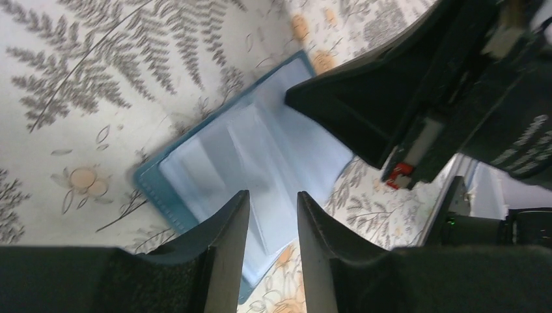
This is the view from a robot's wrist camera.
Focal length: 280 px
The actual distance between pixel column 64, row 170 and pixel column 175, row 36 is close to nine centimetres.
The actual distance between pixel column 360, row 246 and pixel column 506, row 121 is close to nine centimetres.
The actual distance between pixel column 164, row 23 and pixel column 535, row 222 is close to thirty-nine centimetres.
